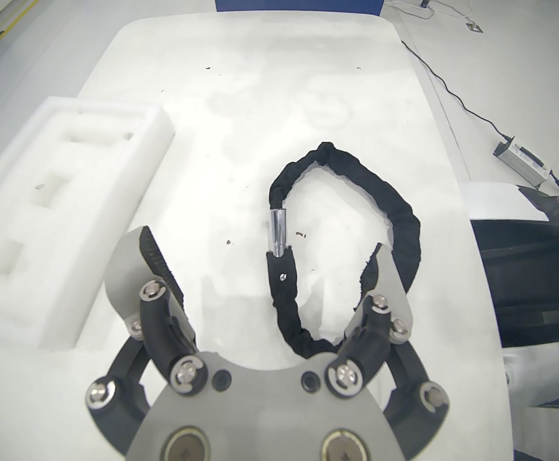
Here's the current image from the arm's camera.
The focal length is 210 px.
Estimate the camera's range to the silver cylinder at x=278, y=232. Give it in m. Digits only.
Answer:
0.205
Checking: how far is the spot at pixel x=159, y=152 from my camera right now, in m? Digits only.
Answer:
0.280
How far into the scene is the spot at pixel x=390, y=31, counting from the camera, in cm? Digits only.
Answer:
39.2
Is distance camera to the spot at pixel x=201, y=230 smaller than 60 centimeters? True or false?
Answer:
true
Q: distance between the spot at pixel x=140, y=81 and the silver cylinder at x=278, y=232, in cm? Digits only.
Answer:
38.3
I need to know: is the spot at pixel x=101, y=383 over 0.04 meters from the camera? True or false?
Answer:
true
